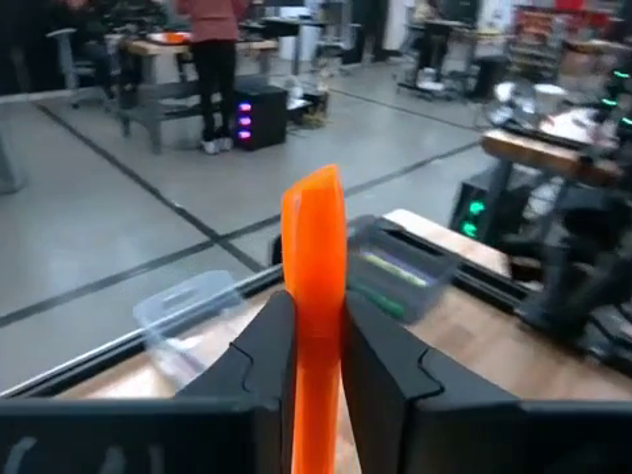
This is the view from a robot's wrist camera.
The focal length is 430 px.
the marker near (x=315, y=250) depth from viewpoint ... 0.09m
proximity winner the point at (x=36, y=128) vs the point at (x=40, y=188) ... the point at (x=40, y=188)
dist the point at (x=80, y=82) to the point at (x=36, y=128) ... 0.62m
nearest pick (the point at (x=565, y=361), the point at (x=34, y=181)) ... the point at (x=565, y=361)
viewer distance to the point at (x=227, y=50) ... 3.17m
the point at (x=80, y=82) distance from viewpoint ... 3.96m
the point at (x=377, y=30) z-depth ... 5.96m
